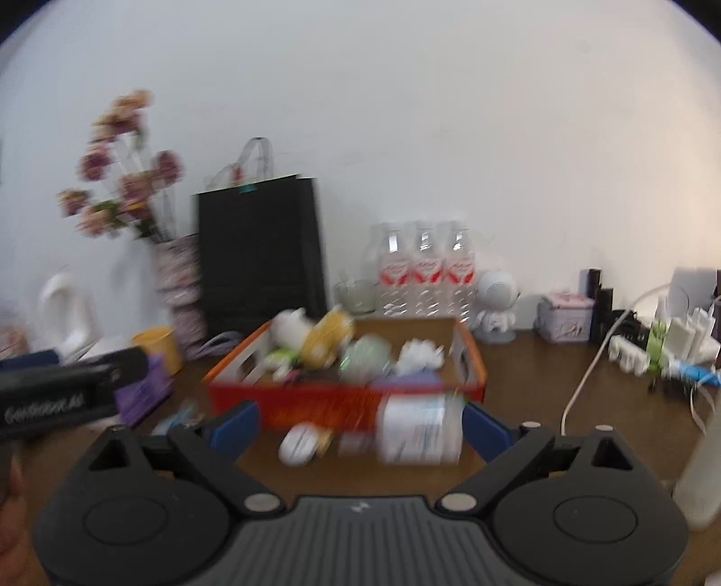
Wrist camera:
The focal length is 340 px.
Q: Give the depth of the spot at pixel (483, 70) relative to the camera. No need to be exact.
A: About 0.51 m.
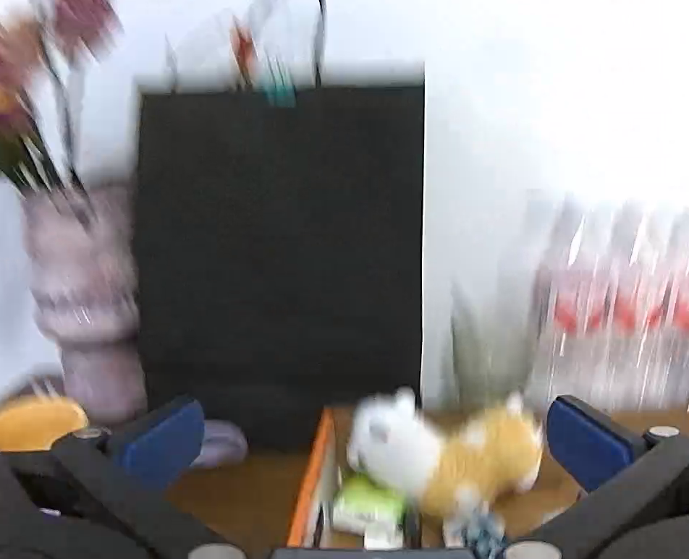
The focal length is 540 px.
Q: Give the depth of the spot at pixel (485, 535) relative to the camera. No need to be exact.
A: About 0.32 m.
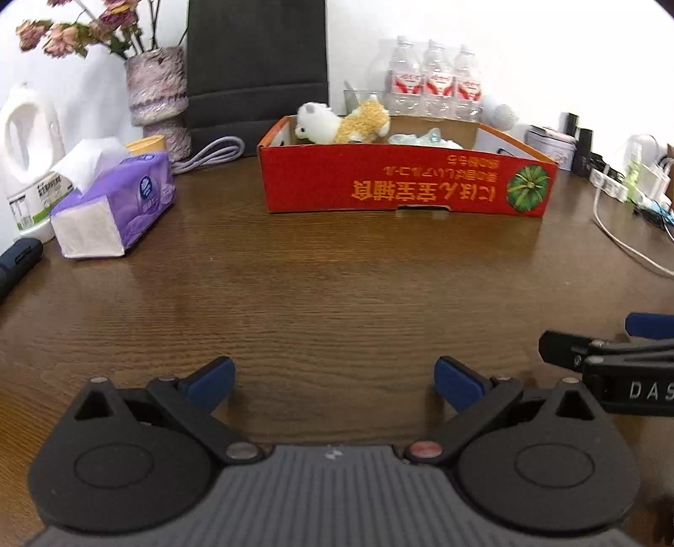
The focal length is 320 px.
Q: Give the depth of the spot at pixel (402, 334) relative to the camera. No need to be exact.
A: About 0.18 m.
